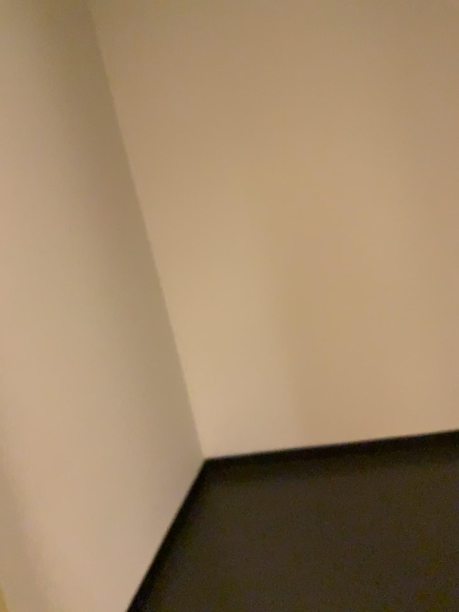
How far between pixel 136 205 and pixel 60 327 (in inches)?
49.0

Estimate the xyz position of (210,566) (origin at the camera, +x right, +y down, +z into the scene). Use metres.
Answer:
(-0.08, 1.22, 2.38)

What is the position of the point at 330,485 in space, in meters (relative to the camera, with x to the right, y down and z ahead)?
(0.55, 1.01, 2.83)

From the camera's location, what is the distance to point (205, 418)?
131 inches

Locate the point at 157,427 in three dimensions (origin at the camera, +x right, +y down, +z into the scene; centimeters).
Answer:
(-39, 70, 285)

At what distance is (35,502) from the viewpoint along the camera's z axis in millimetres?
1728

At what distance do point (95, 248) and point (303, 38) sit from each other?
5.22 feet

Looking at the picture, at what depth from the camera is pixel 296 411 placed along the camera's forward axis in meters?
3.21

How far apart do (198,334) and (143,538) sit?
123cm

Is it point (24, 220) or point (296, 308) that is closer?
point (24, 220)

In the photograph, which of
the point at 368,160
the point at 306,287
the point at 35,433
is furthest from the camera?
the point at 306,287

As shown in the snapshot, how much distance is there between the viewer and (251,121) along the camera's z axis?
2.94 metres

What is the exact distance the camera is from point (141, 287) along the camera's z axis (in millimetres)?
2973

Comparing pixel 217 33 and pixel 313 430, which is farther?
pixel 313 430

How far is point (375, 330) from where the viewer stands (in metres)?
3.02

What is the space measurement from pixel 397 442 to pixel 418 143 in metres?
1.72

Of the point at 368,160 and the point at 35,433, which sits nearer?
the point at 35,433

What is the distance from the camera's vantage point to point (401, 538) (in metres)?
2.29

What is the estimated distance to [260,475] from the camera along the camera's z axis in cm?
311

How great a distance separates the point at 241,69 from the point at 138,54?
0.61 metres

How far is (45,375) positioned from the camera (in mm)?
1918

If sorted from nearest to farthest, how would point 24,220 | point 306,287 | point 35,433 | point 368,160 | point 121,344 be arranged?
point 35,433 → point 24,220 → point 121,344 → point 368,160 → point 306,287

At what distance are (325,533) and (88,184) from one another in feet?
6.67
